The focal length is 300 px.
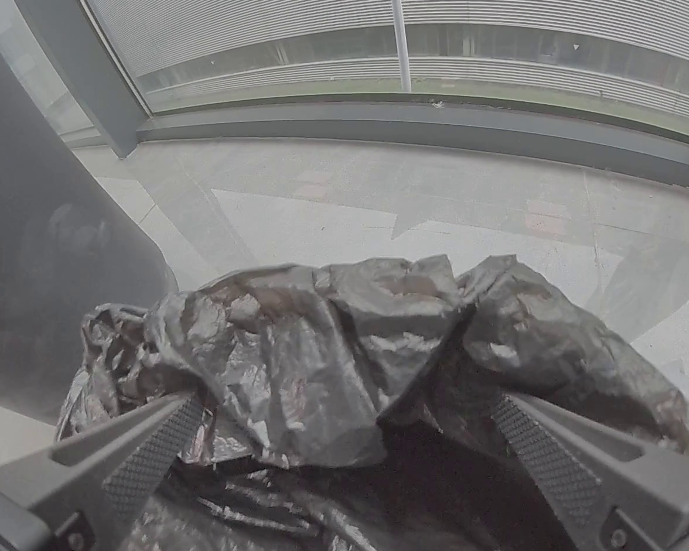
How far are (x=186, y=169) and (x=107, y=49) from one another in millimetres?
504

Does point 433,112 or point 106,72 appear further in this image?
point 106,72

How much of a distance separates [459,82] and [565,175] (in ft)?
0.77

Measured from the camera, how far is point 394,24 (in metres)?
0.40

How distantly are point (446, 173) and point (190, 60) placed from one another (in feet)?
2.18

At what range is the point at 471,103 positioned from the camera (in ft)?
1.48

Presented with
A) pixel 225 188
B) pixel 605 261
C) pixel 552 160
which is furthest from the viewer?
pixel 225 188

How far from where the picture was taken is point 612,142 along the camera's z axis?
0.34 meters

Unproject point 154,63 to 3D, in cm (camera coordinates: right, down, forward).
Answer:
(-51.7, -55.8, 61.1)

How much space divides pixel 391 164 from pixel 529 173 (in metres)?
0.22

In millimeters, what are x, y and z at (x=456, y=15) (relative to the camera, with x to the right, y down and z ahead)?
(175, -393, 349)

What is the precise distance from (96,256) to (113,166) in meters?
0.77

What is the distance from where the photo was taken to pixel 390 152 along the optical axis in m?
0.49

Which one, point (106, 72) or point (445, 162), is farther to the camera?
point (106, 72)

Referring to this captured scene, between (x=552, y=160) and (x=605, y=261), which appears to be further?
(x=552, y=160)

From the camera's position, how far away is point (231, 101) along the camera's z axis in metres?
0.65

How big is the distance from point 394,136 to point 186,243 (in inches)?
15.91

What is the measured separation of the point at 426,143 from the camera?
1.562 feet

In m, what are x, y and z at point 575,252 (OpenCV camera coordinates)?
(0.289, -0.023, 0.325)

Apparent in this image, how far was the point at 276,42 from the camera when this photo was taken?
19.19 inches

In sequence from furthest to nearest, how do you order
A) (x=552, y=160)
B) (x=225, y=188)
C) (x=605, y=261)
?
(x=225, y=188), (x=552, y=160), (x=605, y=261)

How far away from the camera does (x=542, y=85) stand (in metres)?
0.38

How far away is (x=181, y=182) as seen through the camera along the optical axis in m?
0.59
